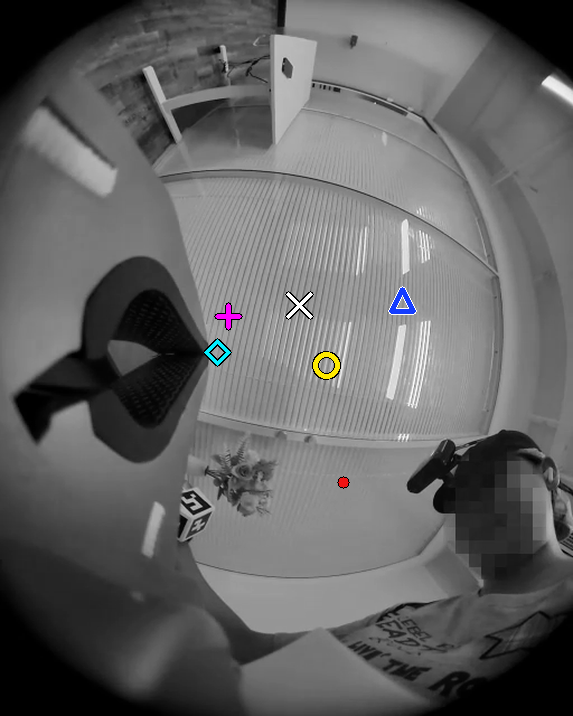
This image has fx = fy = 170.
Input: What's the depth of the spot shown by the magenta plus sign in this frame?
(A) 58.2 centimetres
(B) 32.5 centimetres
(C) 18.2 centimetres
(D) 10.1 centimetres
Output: (A) 58.2 centimetres
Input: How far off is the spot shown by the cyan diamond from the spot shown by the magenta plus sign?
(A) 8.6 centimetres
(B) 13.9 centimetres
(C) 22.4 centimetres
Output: (B) 13.9 centimetres
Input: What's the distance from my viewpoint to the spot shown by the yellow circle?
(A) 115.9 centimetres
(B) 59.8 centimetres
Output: (B) 59.8 centimetres
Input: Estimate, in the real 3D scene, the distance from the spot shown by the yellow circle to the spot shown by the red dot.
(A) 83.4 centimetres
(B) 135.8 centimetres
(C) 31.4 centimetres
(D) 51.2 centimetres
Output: (D) 51.2 centimetres
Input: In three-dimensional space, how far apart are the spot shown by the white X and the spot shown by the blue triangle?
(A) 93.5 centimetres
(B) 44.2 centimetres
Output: (B) 44.2 centimetres
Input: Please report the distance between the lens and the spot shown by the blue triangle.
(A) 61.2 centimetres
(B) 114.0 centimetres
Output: (A) 61.2 centimetres
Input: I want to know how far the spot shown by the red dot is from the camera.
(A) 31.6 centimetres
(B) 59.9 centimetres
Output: (B) 59.9 centimetres
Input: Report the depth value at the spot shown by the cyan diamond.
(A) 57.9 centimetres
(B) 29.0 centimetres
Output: (A) 57.9 centimetres
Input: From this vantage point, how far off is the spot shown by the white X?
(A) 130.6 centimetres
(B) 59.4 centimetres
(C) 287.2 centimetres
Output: (B) 59.4 centimetres
